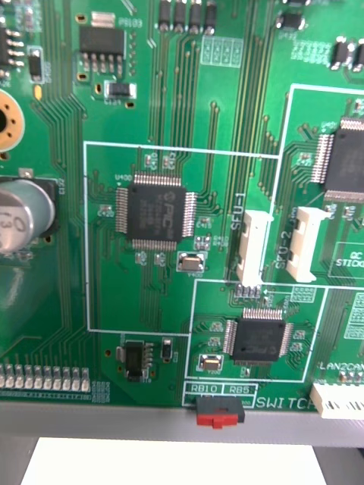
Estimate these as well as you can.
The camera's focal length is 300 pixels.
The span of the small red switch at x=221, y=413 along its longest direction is 0.01 metres.
